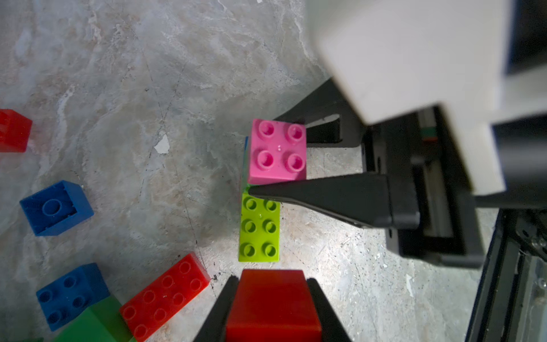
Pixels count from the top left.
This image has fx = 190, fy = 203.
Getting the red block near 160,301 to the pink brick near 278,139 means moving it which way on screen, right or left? Right.
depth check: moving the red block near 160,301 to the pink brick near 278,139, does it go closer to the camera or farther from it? Closer.
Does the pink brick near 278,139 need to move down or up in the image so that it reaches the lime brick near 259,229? Down.
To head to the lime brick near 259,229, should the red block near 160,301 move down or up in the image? Up.
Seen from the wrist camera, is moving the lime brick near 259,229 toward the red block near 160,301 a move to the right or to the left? Left.
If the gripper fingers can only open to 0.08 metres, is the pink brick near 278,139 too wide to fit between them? No.
